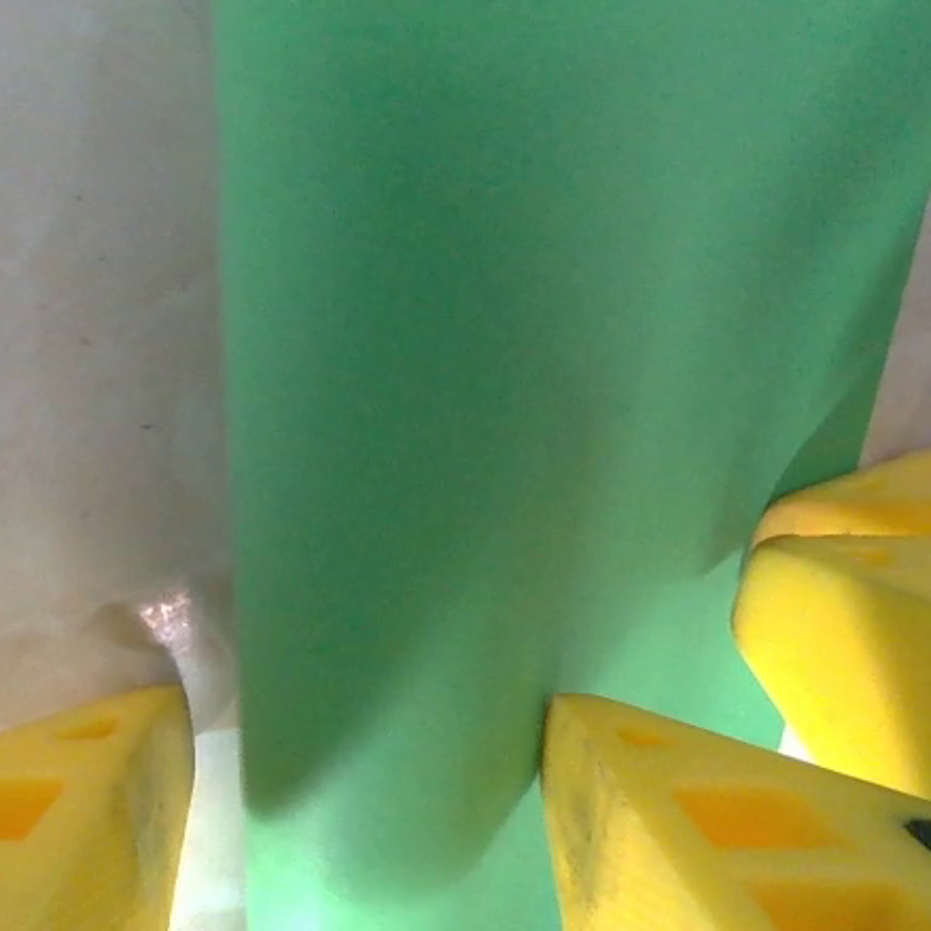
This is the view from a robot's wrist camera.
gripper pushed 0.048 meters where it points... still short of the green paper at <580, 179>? Nope
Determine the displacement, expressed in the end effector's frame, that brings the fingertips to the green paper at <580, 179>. In the gripper frame, the offset from the fingertips to the green paper at <580, 179> is 0.022 meters right, 0.057 meters up and 0.021 meters forward.
